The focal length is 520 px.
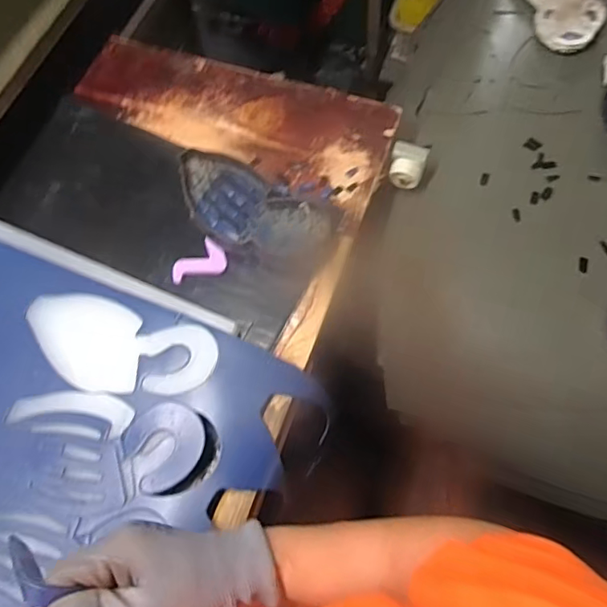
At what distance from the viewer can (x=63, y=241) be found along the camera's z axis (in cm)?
67.1

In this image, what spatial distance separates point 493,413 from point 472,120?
17.86 inches

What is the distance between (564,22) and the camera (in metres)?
0.834

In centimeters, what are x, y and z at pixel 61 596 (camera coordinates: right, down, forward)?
(-13.8, 16.7, 29.6)

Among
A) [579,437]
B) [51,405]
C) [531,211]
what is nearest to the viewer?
[51,405]

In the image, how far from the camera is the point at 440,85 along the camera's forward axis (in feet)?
2.821

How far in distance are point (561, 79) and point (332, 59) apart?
1.261 metres

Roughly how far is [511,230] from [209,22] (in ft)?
2.499

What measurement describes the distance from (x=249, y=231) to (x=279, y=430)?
24.1cm

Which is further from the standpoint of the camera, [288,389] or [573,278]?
[573,278]

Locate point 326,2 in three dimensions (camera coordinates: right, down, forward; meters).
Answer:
(0.077, -1.019, 1.756)

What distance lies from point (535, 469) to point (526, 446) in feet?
0.097

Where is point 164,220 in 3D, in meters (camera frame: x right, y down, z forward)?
(-0.175, -0.105, 0.658)

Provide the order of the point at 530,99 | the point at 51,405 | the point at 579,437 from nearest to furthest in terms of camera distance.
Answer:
1. the point at 51,405
2. the point at 579,437
3. the point at 530,99

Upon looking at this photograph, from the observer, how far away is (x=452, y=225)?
73.8cm

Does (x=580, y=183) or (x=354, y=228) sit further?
(x=580, y=183)

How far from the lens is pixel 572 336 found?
2.187ft

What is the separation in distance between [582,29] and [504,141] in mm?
237

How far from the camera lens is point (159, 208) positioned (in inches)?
26.06

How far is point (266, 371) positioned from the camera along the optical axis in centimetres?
57.1

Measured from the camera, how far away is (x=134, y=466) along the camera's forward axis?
52.3 centimetres

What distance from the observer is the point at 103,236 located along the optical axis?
0.668 metres

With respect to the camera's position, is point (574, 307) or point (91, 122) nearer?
point (574, 307)
